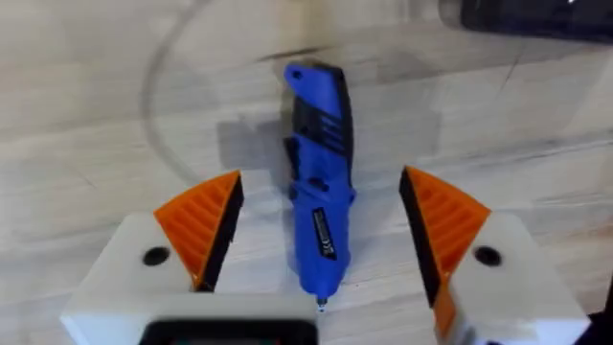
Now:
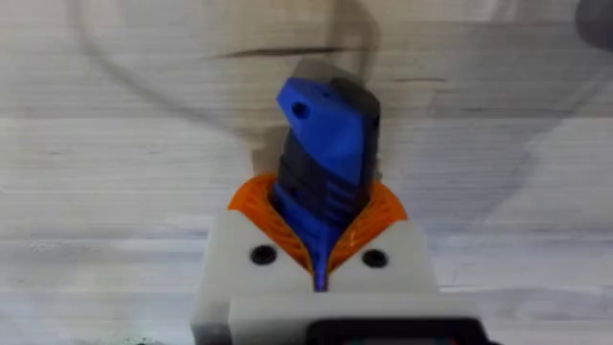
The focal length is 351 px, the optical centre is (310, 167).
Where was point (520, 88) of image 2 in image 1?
[424, 59]
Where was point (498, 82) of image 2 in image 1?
[411, 57]
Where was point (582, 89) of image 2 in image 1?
[458, 55]
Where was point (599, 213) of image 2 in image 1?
[499, 137]
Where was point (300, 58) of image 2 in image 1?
[297, 56]
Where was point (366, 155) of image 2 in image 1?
[346, 94]
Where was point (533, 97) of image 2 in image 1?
[433, 63]
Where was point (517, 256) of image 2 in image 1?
[461, 182]
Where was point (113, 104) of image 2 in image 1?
[184, 101]
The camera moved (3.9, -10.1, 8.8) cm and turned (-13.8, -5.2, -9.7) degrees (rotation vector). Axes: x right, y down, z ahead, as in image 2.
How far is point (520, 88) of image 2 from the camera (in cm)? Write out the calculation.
Same point in image 1: (424, 59)
Lens distortion: small
With the camera's turn undone = (424, 59) rotated by (13.8, 5.2, 9.7) degrees = (502, -21)
Shift in y = -21 - 88 = -109 px
Pixels from centre = -21 - 167 = -188 px
Depth = (focal length * move down - pixels from centre * move ahead) / shift = (351 * (-10.1) - (-188) * 8.8) / (-109) = (-3545.1 - (-1654.4)) / (-109) = -1890.7 / (-109) = 17.3 cm
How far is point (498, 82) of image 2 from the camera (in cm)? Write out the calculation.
Same point in image 1: (411, 57)
Lens distortion: small
With the camera's turn undone = (411, 57) rotated by (13.8, 5.2, 9.7) degrees = (488, -26)
Shift in y = -26 - 82 = -108 px
Pixels from centre = -26 - 167 = -193 px
Depth = (focal length * move down - pixels from centre * move ahead) / shift = (351 * (-10.1) - (-193) * 8.8) / (-108) = (-3545.1 - (-1698.4)) / (-108) = -1846.7 / (-108) = 17.1 cm
